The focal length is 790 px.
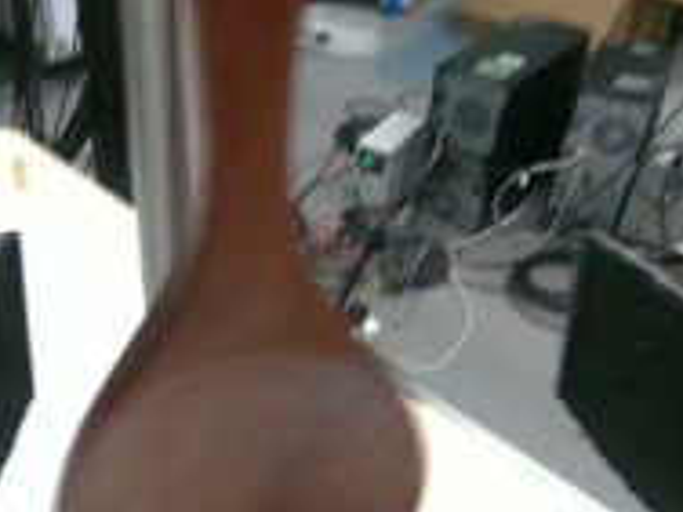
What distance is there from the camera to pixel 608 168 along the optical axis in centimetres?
169.4

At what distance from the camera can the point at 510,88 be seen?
161.1cm

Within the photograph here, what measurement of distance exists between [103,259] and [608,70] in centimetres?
141.3

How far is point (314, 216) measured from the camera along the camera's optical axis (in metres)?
1.827

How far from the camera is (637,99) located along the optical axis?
162.4 cm

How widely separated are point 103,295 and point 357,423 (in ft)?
1.486

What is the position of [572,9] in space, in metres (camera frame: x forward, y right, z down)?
(2.445, 0.663, -0.726)

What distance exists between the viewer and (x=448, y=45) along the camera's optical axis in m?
2.719

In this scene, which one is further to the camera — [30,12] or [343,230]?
[343,230]

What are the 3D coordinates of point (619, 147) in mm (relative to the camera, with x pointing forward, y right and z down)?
(1666, 539, -216)

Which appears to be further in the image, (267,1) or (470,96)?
(470,96)

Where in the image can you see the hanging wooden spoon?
(245, 433)

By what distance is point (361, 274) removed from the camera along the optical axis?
5.394ft

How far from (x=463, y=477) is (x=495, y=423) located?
96.0cm

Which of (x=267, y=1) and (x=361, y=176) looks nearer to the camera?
(x=267, y=1)

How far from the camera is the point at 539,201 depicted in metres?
1.796

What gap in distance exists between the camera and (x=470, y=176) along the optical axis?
1.748m

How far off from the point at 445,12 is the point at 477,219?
1.440 meters
